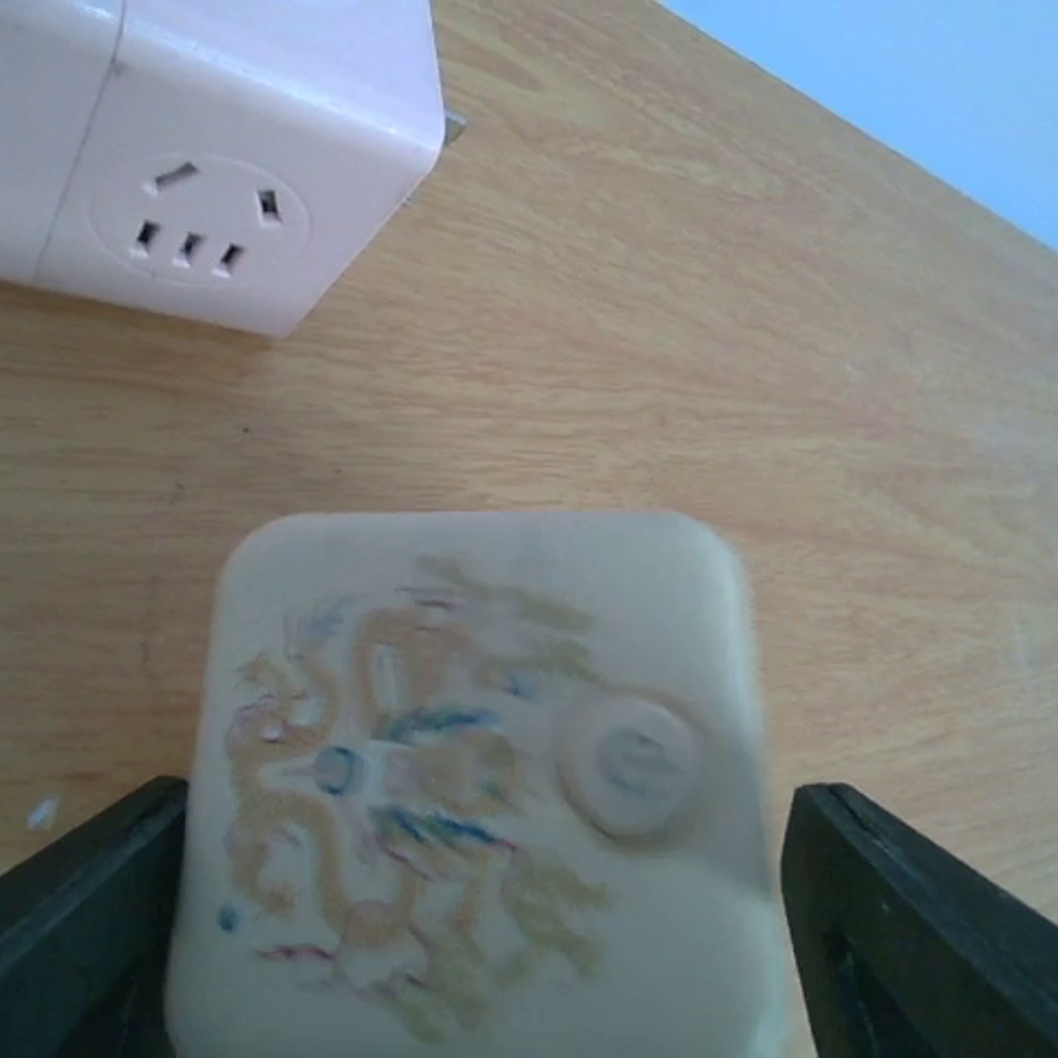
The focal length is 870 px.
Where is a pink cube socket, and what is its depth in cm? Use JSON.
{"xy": [175, 144], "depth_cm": 11.0}
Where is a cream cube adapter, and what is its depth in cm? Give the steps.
Pixel: (483, 772)
Endpoints: (190, 784), (763, 784)
Size in the image = 763 - 190 = 573 px
Actual size ≈ 5.3 cm
Distance = focal length × actual size / size in the image = 870 × 5.3 / 573 = 8.0 cm
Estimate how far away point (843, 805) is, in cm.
8.9
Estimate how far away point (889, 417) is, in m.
0.308
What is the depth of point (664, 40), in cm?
29.6
